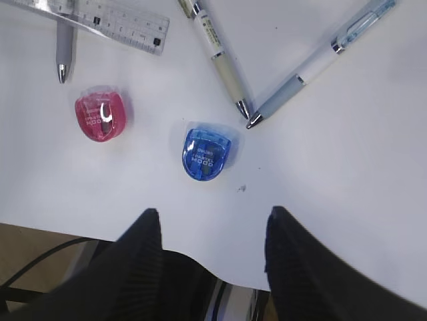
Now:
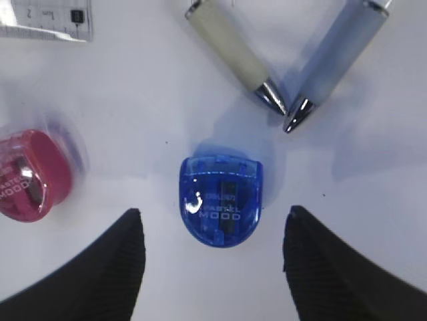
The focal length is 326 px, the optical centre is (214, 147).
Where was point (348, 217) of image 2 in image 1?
[269, 183]
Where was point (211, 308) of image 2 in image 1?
[181, 222]
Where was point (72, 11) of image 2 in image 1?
[155, 38]
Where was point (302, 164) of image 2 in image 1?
[252, 148]
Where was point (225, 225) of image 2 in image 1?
[203, 168]
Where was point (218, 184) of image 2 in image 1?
[206, 145]
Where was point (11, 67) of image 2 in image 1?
[112, 56]
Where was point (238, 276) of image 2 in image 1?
[202, 205]
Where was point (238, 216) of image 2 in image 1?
[211, 164]
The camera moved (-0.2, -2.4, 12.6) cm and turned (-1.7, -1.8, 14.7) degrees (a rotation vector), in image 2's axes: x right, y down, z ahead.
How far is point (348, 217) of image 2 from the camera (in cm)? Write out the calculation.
Match in image 1: (269, 183)
Lens distortion: small
Without the rotation = (269, 183) rotated by (1.7, 1.8, -14.7) degrees = (286, 157)
Parallax in x = 286 − 348 = -62 px
Pixels from centre = 286 − 214 = 72 px
Depth = (focal length × move right − pixels from centre × move ahead) / parallax = (326 × (-0.2) − 72 × 12.6) / (-62) = (-65.2 − 907.2) / (-62) = -972.4 / (-62) = 15.7 cm
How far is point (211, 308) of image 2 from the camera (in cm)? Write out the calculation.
Match in image 1: (181, 222)
Lens distortion: small
Without the rotation = (181, 222) rotated by (1.7, 1.8, -14.7) degrees = (210, 216)
Parallax in y = 216 − 308 = -92 px
Pixels from centre = 216 − 147 = 69 px
Depth = (focal length × move down − pixels from centre × move ahead) / parallax = (326 × (-2.4) − 69 × 12.6) / (-92) = (-782.4 − 869.4) / (-92) = -1651.8 / (-92) = 18.0 cm
